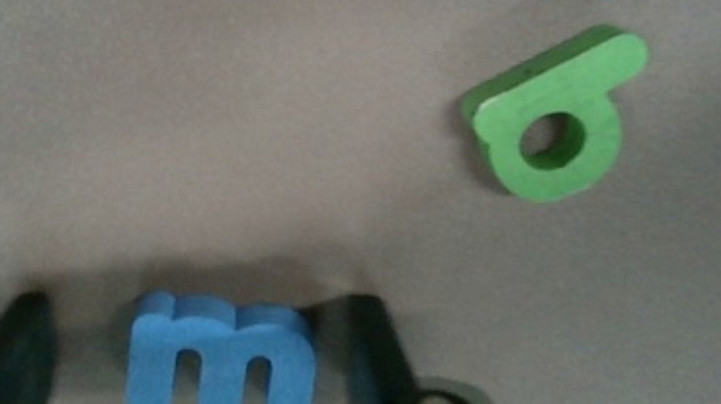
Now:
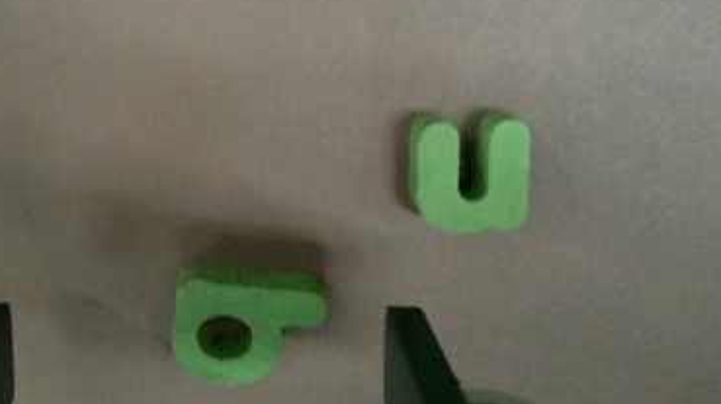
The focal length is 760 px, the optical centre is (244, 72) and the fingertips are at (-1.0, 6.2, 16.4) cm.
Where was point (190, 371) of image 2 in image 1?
[536, 196]
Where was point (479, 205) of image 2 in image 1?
out of view
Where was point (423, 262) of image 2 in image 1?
out of view
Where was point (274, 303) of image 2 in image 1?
[583, 72]
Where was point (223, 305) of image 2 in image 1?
[531, 107]
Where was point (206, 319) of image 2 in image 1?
[521, 132]
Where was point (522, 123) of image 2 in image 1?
out of view
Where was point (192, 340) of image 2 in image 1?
[519, 163]
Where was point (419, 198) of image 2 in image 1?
out of view
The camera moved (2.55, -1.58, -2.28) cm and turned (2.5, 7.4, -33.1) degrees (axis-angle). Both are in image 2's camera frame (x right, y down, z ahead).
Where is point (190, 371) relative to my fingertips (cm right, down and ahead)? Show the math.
Match in image 1: (536, 196)
Lens distortion: small
Corrected for the turn = (536, 196) rotated by (-2.5, -7.4, 33.1) degrees = (316, 334)
Shift in x = 316 − 190 = 126 px
Pixels from centre = 316 − 244 = 72 px
Depth = (focal length × move right − pixels from centre × move ahead) / shift = (760 × 2.55 − 72 × (-2.28)) / 126 = (1938 − (-164.16)) / 126 = 2102.16 / 126 = 16.7 cm
Right of the camera = (x − centre x) × depth / focal length = (190 − 244) × 16.7 / 760 = -1.2 cm
Down from the camera = (y − centre y) × depth / focal length = (371 − 72) × 16.7 / 760 = 6.6 cm
From the fingertips = (right, down, depth) − fingertips = (-1.2, 6.6, 16.7) − (-1.0, 6.2, 16.4) = (-0.2, 0.4, 0.3) cm
Between the fingers? yes
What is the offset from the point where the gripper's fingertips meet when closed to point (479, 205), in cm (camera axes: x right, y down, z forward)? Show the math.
Match in image 1: out of view, so can't triangulate
Estimated depth ≈ 15.5 cm
Right of the camera = (x − centre x) × depth / focal length = (479 − 244) × 15.5 / 760 = 4.8 cm
Down from the camera = (y − centre y) × depth / focal length = (205 − 72) × 15.5 / 760 = 2.7 cm
From the fingertips = (right, down, depth) − fingertips = (4.8, 2.7, 15.5) − (-1.0, 6.2, 16.4) = (5.8, -3.5, -0.9) cm
Between the fingers? no
